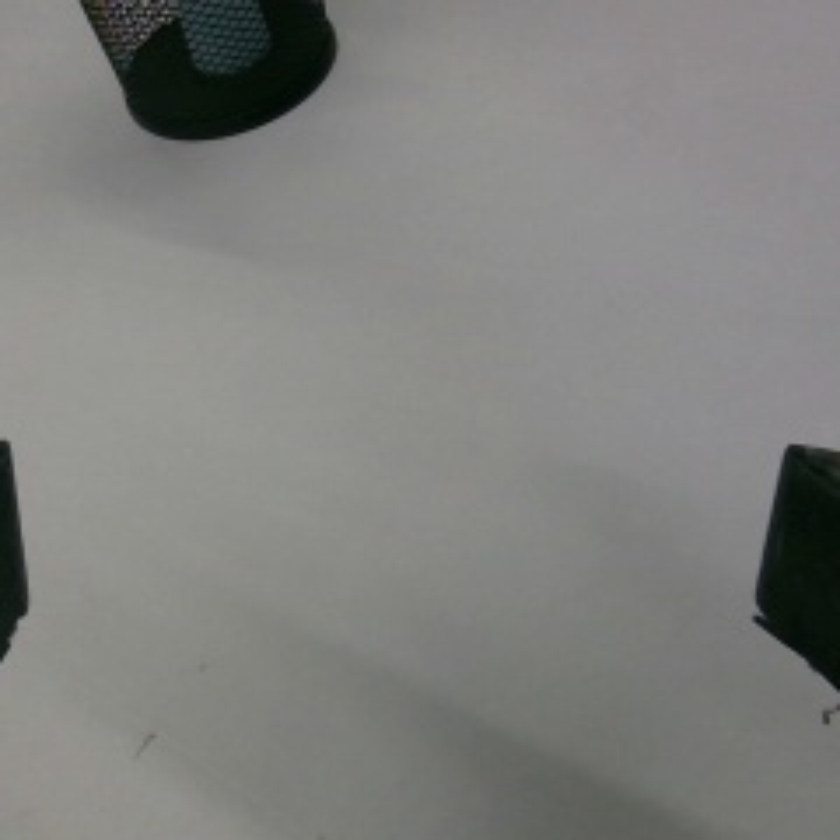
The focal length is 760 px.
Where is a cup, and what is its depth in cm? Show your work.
Position in the image: (257, 78)
Endpoints: (117, 70), (330, 70)
Apparent size = 330 − 117 = 213 px
True size ≈ 7.4 cm
Distance = focal length × true size ÷ apparent size = 760 × 7.4 ÷ 213 = 26.4 cm
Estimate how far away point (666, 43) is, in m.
0.24
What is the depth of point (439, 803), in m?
0.14
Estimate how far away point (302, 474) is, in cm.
18.8
